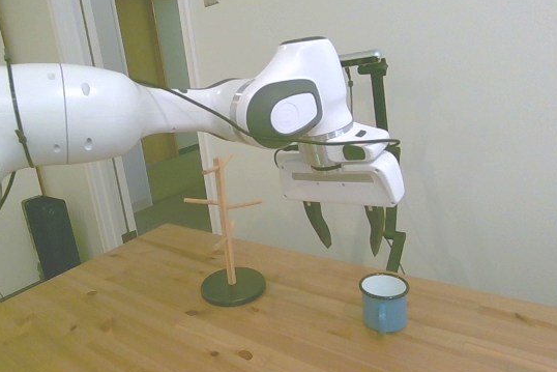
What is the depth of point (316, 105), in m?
0.526
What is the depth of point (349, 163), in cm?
57.3
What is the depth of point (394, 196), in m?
0.561
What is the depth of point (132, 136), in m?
0.450
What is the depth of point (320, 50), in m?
0.533
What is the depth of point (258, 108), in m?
0.502
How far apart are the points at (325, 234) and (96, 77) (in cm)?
45.4
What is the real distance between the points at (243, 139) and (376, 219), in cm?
23.7
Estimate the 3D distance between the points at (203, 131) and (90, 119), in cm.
23.0
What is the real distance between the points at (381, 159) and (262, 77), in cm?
19.6
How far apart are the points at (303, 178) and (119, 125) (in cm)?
33.2
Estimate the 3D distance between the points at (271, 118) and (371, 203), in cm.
21.6
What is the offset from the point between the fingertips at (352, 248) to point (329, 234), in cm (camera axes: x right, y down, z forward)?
-3.2, -1.9, 2.4
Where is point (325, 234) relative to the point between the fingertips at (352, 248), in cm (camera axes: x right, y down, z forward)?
-4.1, -2.0, 1.4
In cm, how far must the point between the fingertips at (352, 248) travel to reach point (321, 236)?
5.3
